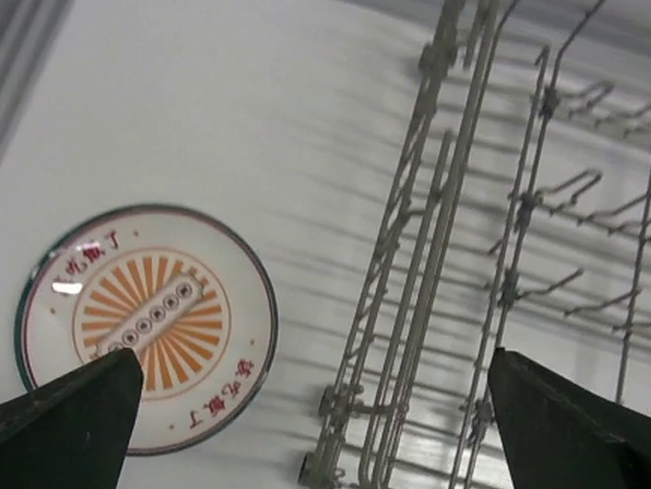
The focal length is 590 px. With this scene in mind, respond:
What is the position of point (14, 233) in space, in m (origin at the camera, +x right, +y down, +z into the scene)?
(-0.255, -0.008, 0.488)

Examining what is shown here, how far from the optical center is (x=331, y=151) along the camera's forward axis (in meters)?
0.542

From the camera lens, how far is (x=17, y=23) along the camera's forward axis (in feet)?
1.813

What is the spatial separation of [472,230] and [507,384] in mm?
405

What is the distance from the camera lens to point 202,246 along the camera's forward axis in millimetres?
485

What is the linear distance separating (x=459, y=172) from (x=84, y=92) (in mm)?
373

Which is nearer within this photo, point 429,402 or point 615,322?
point 429,402

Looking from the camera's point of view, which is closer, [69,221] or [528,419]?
[528,419]

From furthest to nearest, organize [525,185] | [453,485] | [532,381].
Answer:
[525,185] > [453,485] > [532,381]

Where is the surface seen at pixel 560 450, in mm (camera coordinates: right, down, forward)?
(41, 36, 100)

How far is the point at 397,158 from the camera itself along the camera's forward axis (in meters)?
0.547

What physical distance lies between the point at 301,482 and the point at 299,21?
41.9 cm

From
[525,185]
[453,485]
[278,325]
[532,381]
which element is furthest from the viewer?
[525,185]

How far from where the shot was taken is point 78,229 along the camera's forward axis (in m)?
0.473

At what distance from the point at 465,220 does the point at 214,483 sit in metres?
0.306

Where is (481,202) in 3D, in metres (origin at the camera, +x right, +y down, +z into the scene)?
(0.141, -0.037, 0.531)

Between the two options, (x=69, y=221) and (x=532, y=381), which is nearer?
(x=532, y=381)

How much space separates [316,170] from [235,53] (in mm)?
137

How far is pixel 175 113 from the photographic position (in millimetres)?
536

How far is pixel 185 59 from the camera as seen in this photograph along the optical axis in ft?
1.818

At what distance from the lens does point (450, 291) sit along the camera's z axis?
0.504 metres

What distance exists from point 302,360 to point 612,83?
1.311 ft

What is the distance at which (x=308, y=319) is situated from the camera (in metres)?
0.491
